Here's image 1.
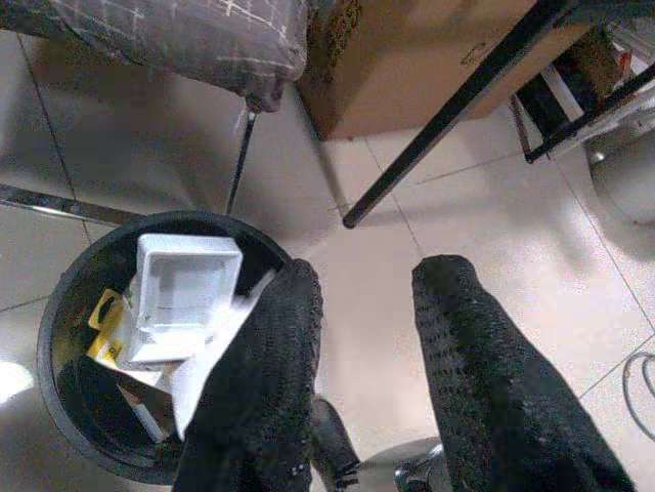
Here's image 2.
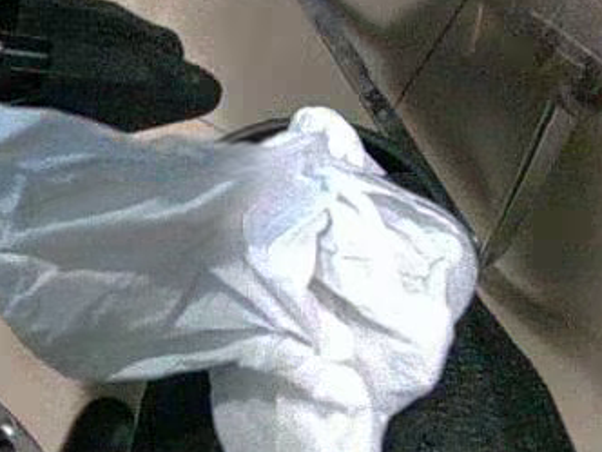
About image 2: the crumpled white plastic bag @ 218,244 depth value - 0.07 meters
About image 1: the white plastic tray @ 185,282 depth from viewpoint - 0.45 meters
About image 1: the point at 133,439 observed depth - 0.43 meters
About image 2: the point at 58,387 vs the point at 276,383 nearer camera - The point at 276,383
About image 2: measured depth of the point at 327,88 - 0.86 meters
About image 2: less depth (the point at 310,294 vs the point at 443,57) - The point at 310,294
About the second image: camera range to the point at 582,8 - 0.41 meters
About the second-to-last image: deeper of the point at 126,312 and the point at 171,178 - The point at 171,178
